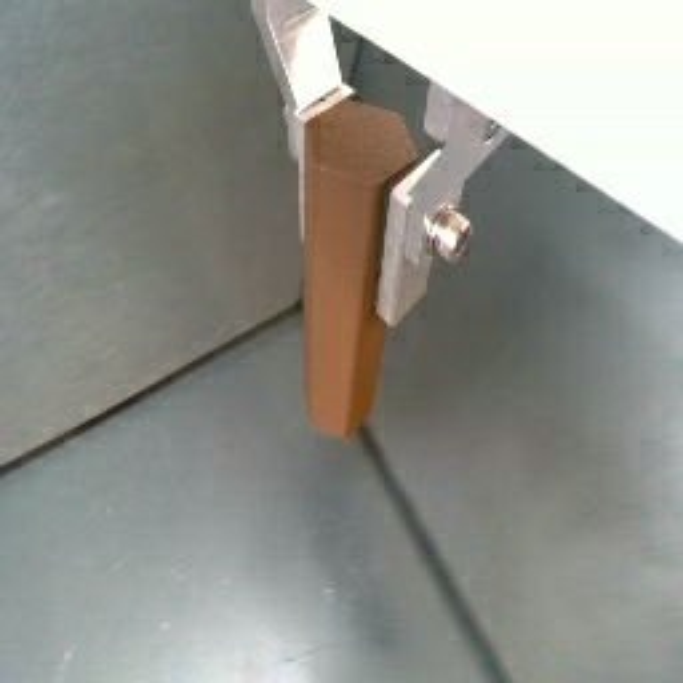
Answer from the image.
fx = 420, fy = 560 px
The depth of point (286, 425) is 26 cm.
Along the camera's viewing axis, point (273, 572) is 22 cm out.
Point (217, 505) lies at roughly 23 cm from the camera.
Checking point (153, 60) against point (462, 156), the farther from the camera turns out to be point (153, 60).
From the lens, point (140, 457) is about 24 cm away.
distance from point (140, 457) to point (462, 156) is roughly 22 cm
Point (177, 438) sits 25 cm from the camera.
